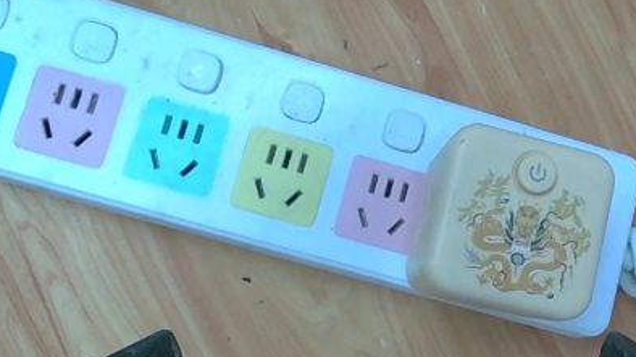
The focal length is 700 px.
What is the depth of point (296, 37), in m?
0.31
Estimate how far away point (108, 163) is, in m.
0.27
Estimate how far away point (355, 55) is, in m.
0.31
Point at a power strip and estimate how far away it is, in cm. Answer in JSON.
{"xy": [47, 88], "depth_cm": 26.5}
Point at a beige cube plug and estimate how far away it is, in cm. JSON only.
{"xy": [518, 189], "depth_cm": 22.4}
